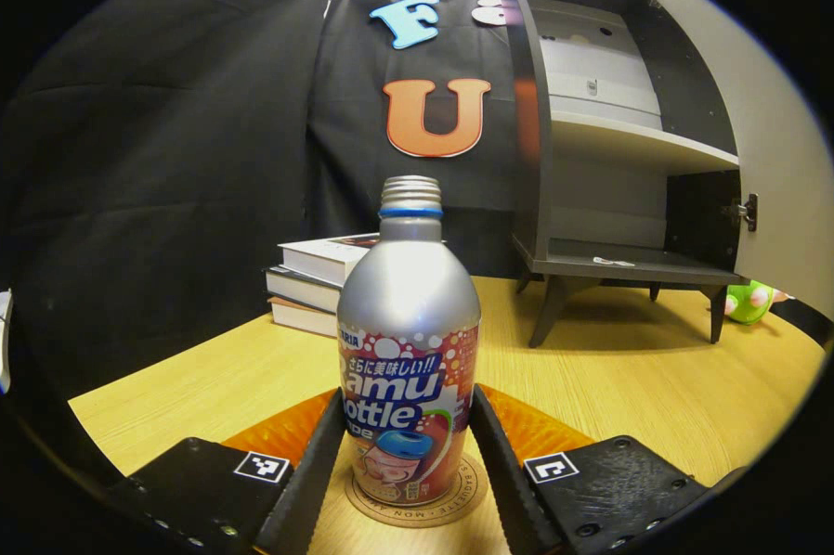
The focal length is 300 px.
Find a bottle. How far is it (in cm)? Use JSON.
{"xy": [408, 310], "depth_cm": 9.4}
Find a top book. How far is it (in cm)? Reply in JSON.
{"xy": [326, 259], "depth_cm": 36.5}
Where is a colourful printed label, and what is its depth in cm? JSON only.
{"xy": [404, 372], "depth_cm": 9.2}
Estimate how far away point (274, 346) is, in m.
0.325
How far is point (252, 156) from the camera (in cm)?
66.6
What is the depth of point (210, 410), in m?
0.182
